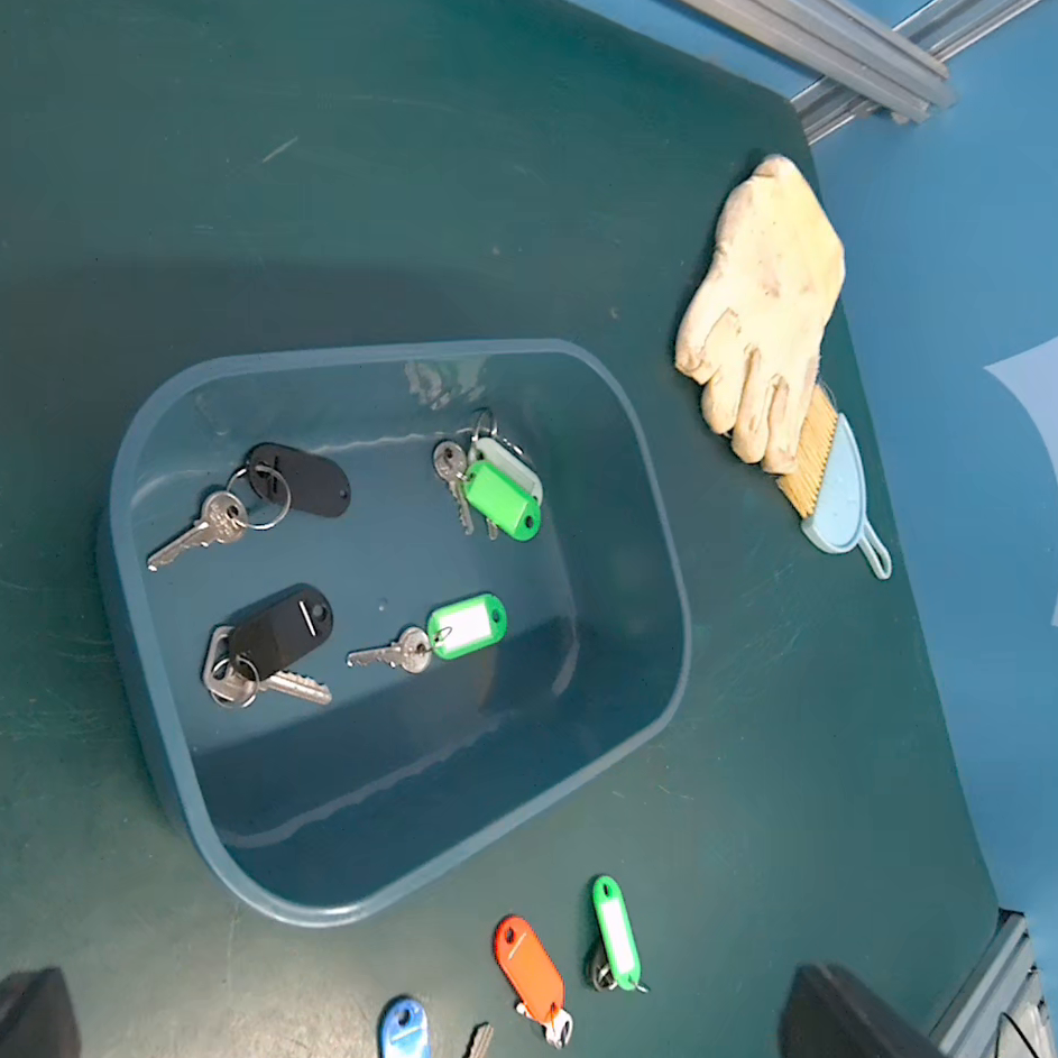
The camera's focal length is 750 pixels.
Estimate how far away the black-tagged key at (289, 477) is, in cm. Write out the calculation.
Physical size ≈ 4.4 cm
Endpoints: (246, 467), (350, 492)
Size in pixels = √((350 - 246)² + (492 - 467)²) = 107 px
Distance = focal length × physical size / size in pixels = 750 × 4.4 / 107 = 30.8 cm
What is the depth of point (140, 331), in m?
0.277
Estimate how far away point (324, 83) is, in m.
0.347
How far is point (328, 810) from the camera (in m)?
0.289
